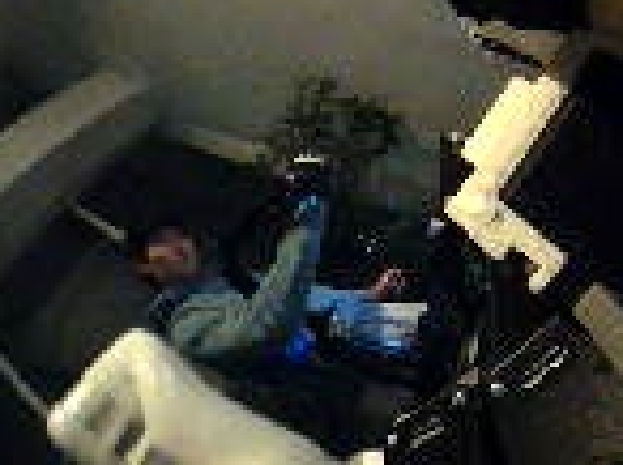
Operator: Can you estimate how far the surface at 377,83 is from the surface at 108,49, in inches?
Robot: 102.9 inches
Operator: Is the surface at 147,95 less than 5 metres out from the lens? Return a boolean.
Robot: True
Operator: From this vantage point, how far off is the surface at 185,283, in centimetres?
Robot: 110.0 centimetres
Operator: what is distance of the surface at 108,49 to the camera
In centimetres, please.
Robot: 257.1 centimetres
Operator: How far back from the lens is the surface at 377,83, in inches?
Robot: 69.5 inches
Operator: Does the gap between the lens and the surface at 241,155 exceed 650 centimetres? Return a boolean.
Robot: False
